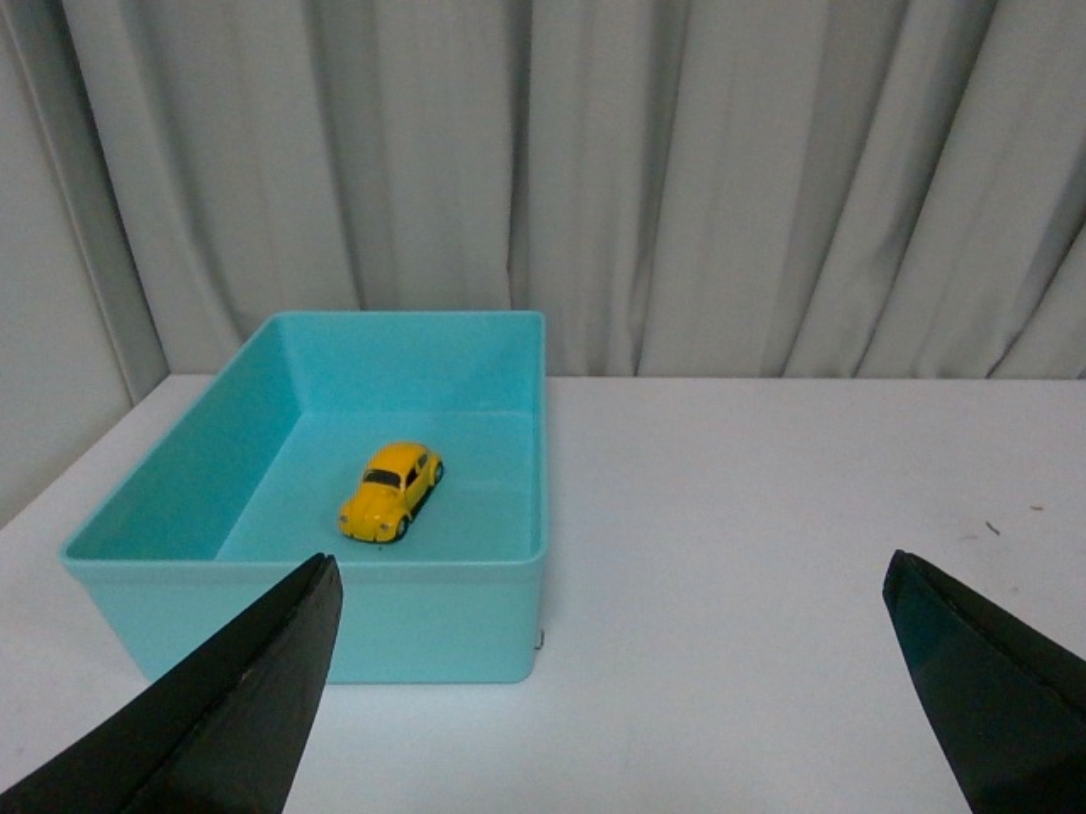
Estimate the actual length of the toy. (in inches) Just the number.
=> 3.2
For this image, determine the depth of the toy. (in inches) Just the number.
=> 18.0
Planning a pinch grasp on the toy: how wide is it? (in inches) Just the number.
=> 1.8
